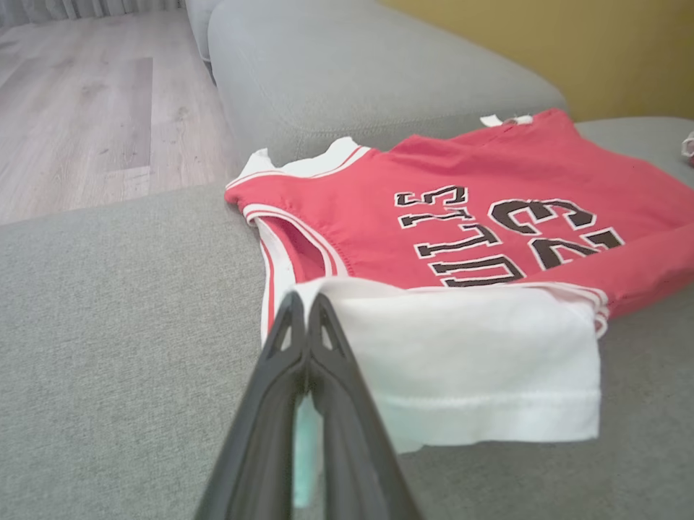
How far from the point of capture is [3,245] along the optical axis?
26.0 cm

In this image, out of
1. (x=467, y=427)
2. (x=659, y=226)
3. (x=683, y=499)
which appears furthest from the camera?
(x=659, y=226)

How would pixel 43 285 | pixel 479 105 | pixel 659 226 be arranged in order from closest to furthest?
pixel 43 285
pixel 659 226
pixel 479 105

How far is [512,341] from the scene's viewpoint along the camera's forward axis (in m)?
0.126

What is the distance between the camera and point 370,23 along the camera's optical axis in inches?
33.85

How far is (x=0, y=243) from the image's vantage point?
0.264 metres

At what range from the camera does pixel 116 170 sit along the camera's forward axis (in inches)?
39.48

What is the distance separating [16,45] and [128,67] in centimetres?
108.2

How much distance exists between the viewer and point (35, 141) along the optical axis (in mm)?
1104

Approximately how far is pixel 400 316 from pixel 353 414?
0.055 metres

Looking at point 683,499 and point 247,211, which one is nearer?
point 683,499

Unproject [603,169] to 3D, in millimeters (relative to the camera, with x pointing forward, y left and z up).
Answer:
(344, -231, 82)

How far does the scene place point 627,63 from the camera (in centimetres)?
64.0

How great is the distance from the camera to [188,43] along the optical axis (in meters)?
1.973

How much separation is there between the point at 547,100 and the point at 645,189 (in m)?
0.405

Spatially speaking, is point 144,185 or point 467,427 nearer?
point 467,427

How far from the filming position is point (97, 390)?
172 millimetres

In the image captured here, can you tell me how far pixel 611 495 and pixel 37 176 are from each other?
53.85 inches

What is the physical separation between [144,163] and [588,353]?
3.937 feet

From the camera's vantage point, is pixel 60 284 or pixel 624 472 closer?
pixel 624 472

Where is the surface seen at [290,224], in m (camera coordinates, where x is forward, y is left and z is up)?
(0.259, 0.042, 0.026)

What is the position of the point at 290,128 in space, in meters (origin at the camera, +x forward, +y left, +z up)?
(0.536, 0.087, 0.200)

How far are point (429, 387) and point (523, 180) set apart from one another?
10.93 inches
